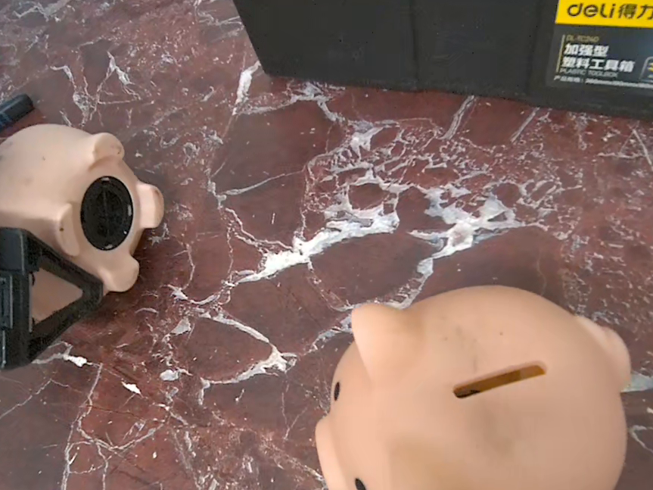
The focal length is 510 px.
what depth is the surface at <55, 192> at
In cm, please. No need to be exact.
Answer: 29
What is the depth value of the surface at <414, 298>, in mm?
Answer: 311
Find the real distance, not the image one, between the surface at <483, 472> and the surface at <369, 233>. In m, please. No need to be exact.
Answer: 0.19
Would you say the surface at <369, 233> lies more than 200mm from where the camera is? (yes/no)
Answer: Yes
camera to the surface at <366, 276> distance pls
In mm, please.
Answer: 325
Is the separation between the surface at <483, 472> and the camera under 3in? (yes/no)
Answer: No
